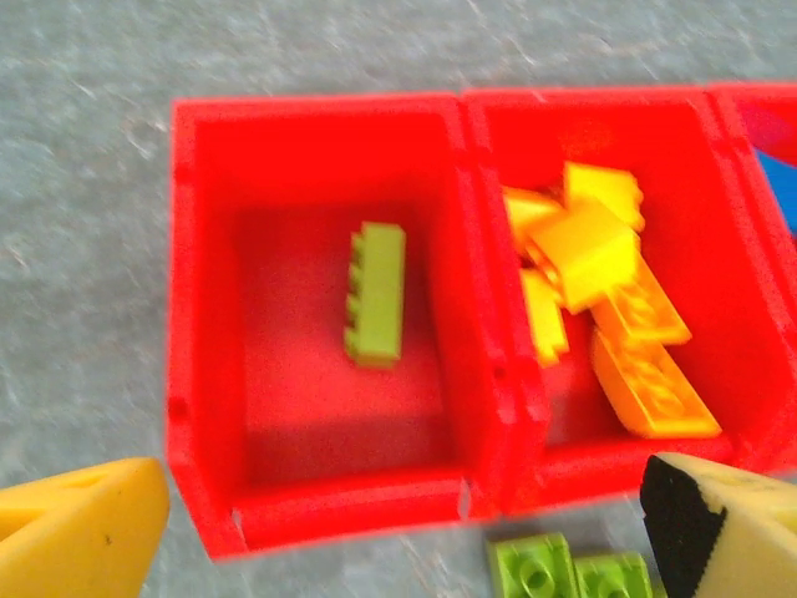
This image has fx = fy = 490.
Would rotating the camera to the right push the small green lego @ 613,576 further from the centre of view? No.
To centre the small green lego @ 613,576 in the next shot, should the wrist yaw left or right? Right.
